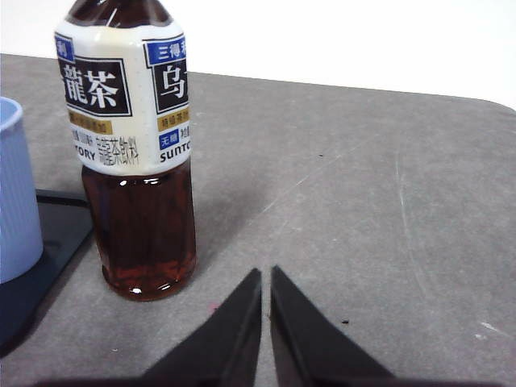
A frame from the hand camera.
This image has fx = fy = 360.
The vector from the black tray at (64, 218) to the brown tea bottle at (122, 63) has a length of 19.0 cm.
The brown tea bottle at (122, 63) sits 16.4 cm from the camera.
